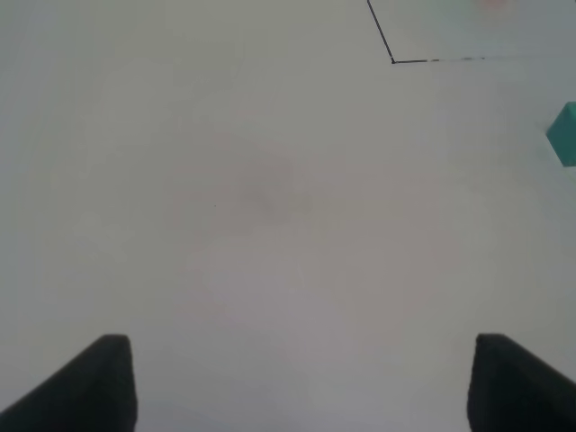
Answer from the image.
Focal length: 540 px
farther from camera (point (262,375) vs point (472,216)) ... point (472,216)
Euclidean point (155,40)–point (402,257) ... 0.305m
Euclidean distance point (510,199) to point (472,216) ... 0.040m
